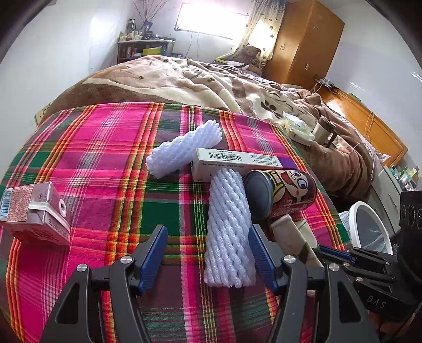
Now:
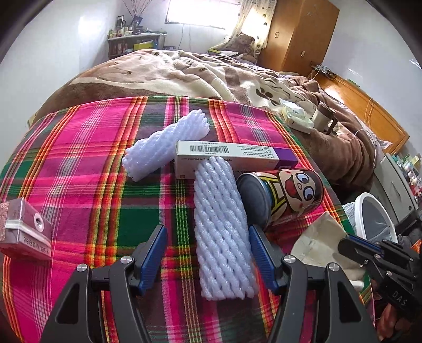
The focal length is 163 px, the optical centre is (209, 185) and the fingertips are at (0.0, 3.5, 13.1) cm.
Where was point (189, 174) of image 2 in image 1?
[206, 177]
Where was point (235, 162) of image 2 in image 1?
[246, 168]
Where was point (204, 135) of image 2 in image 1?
[216, 143]
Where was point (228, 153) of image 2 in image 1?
[240, 160]
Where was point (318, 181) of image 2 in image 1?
[312, 181]
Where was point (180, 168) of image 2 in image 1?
[200, 172]
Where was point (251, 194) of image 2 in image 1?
[257, 187]
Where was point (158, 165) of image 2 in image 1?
[179, 166]
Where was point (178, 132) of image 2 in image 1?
[197, 139]
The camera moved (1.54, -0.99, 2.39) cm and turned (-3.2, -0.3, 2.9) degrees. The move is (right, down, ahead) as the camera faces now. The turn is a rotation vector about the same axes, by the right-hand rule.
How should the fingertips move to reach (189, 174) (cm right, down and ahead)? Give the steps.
In image 1: (206, 177)
Lens distortion: small
Without the rotation = (206, 177) rotated by (3.2, 0.3, -2.9) degrees = (206, 168)
Parallax in x = 206 - 189 = 17 px
Pixels from centre = 206 - 209 = -3 px
Depth = (focal length * move right - pixels from centre * move ahead) / parallax = (163 * 1.54 - (-3) * 2.39) / 17 = (251.02 - (-7.17)) / 17 = 258.19 / 17 = 15.2 cm
Right of the camera = (x - centre x) * depth / focal length = (189 - 209) * 15.2 / 163 = -1.9 cm
Down from the camera = (y - centre y) * depth / focal length = (174 - 185) * 15.2 / 163 = -1.0 cm
From the fingertips = (right, down, depth) - fingertips = (-1.9, -1.0, 15.2) - (0.0, 3.5, 13.1) = (-1.9, -4.5, 2.1) cm
Is that point where the fingertips would close? no
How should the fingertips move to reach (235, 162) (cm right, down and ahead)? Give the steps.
In image 1: (246, 168)
Lens distortion: too large to triangulate
Estimated depth: about 14.9 cm
Right of the camera = (x - centre x) * depth / focal length = (235 - 209) * 14.9 / 163 = 2.4 cm
Down from the camera = (y - centre y) * depth / focal length = (162 - 185) * 14.9 / 163 = -2.1 cm
From the fingertips = (right, down, depth) - fingertips = (2.4, -2.1, 14.9) - (0.0, 3.5, 13.1) = (2.4, -5.6, 1.8) cm
Is that point where the fingertips would close? no
